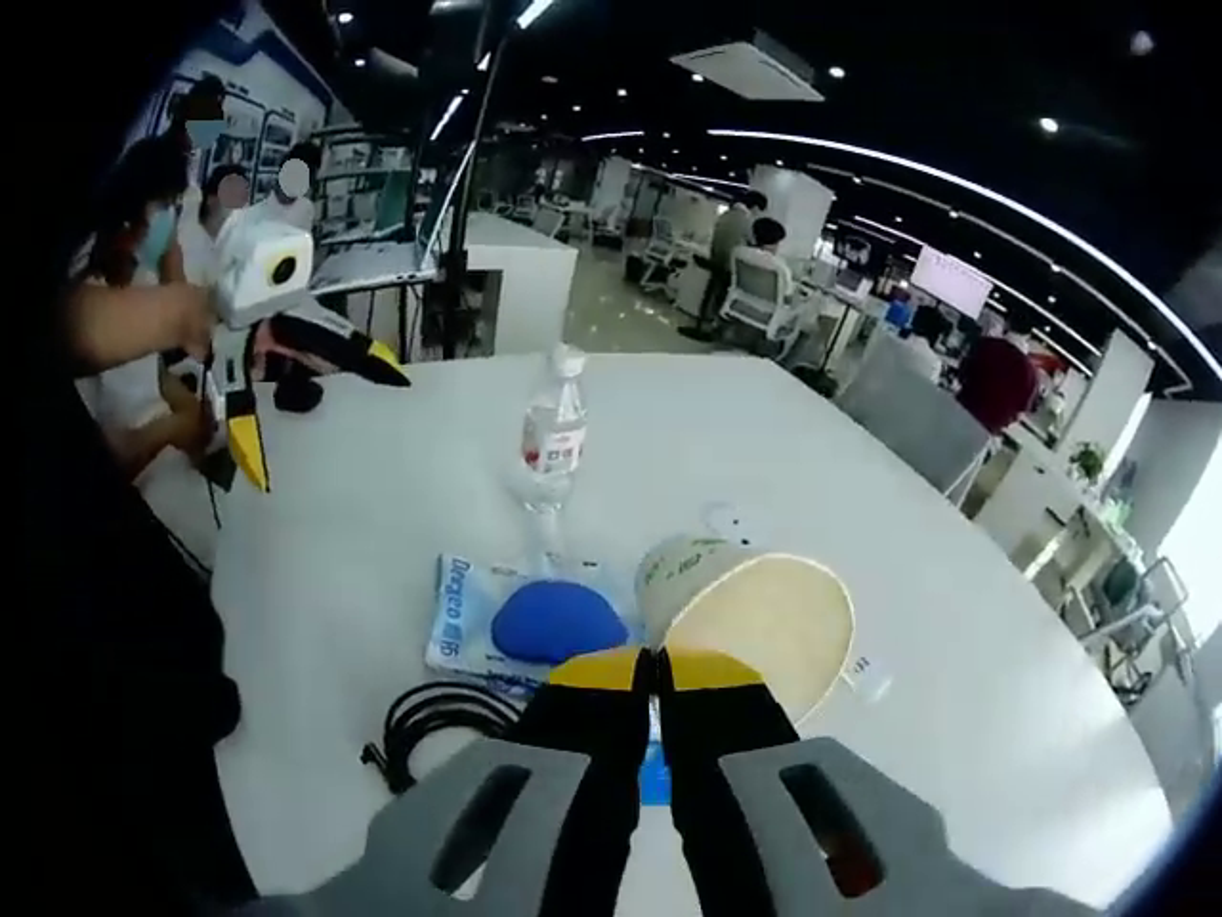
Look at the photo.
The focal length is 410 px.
Question: What's the actual width across the bottle? Give it in centimeters.
Answer: 5.9 cm

Question: i need the depth for the bottle
Give it in centimeters.
Answer: 36.3 cm

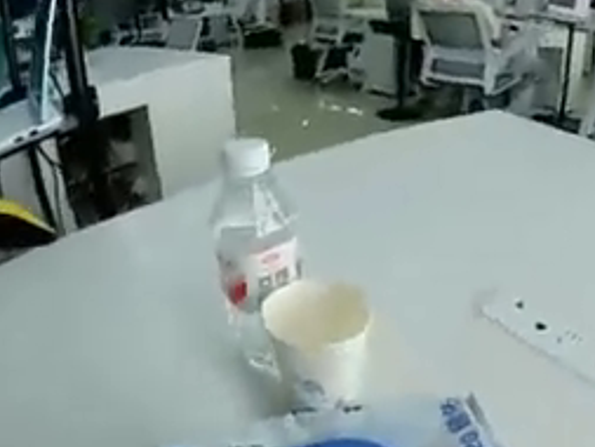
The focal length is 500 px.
Question: What's the actual width across the paper cup? Give it in centimeters.
Answer: 5.7 cm

Question: i need the depth for the paper cup
Give it in centimeters.
Answer: 33.8 cm

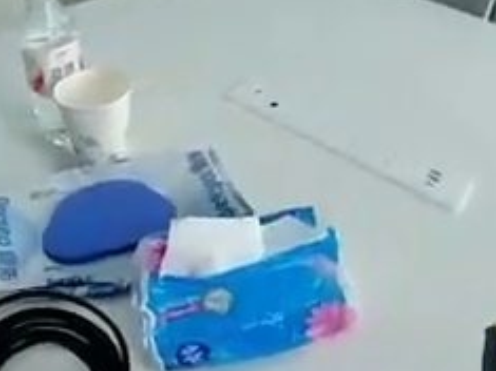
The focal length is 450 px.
Question: i need the depth for the blue tissue pack at (277,304)
Give it in centimeters.
Answer: 27.3 cm

